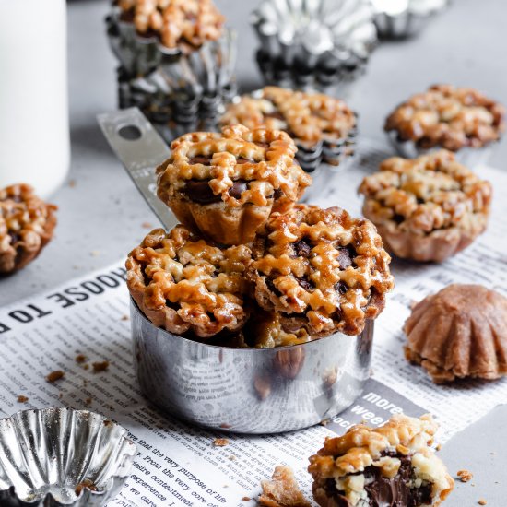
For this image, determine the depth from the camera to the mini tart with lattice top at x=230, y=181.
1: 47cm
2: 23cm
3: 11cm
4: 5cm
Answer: 1
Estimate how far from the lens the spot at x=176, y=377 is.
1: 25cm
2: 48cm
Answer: 2
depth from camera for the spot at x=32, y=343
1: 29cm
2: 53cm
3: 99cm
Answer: 2
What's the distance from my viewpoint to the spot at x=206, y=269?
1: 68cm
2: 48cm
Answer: 2
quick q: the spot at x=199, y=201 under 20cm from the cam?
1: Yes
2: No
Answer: 2
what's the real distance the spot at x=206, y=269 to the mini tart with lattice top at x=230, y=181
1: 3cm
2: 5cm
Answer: 1
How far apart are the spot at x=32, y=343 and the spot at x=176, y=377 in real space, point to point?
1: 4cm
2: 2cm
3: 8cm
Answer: 3
